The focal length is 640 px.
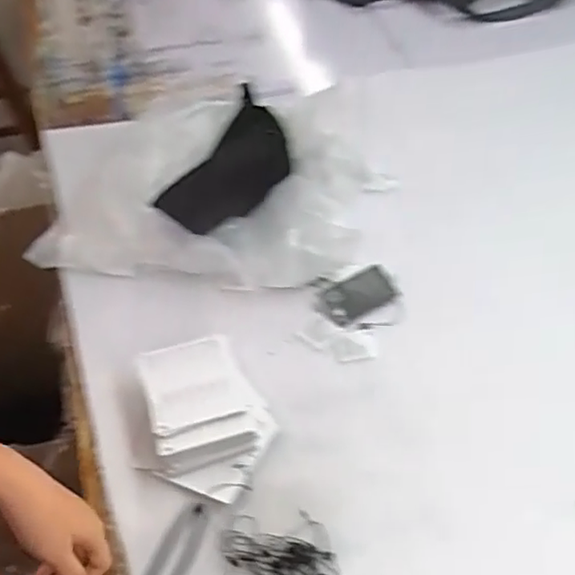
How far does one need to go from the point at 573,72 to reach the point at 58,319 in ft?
3.303

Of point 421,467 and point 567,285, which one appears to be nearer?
point 421,467

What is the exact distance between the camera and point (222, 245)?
2.544 ft

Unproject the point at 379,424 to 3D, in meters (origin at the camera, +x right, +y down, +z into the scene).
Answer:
(0.096, 0.143, 0.642)

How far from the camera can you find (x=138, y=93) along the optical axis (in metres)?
1.070

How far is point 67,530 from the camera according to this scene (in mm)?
506

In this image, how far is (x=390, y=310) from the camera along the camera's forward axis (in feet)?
2.474

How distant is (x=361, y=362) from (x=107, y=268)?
334 mm

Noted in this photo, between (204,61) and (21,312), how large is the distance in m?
0.538

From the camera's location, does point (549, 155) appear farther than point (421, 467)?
Yes

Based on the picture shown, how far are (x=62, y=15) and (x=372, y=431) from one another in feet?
3.358

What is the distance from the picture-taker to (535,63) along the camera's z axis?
1169mm

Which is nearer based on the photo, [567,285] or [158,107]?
[158,107]

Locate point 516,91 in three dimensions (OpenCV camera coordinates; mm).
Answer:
(434, -365, 1224)

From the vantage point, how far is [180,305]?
0.762 metres

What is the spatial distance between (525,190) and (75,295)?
103.3 centimetres

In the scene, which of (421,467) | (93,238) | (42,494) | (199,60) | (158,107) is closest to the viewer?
(42,494)

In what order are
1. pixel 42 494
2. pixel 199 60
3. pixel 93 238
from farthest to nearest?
pixel 199 60 > pixel 93 238 > pixel 42 494

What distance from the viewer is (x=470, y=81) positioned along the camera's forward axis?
1.200 m

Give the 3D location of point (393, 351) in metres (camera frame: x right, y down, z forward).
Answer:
(0.120, 0.074, 0.707)

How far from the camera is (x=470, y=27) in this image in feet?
4.225

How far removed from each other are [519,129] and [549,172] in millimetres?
147

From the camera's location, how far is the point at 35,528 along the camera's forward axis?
49.3cm
